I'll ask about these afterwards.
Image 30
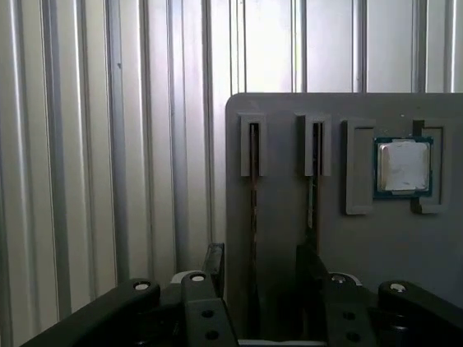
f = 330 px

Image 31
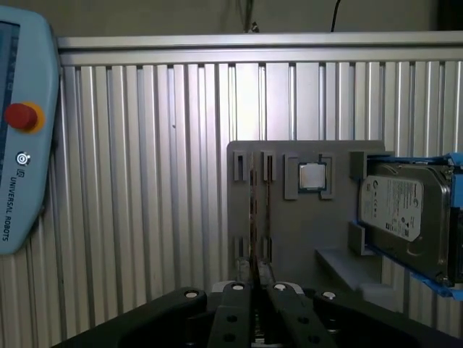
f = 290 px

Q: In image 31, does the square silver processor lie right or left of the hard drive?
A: left
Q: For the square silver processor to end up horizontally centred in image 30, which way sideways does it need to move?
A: left
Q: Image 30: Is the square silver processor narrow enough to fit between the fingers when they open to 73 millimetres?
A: yes
